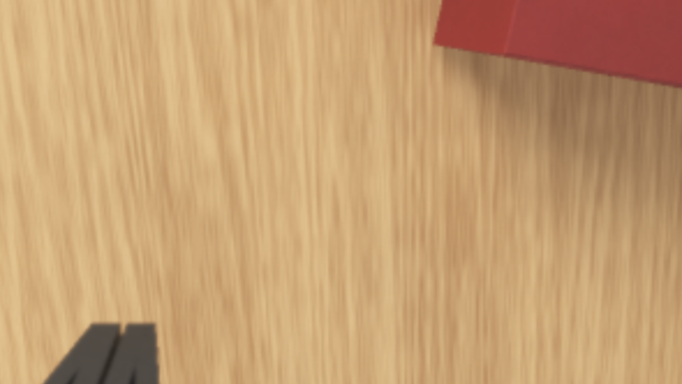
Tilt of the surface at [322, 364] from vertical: 90 degrees
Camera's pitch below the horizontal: 73 degrees
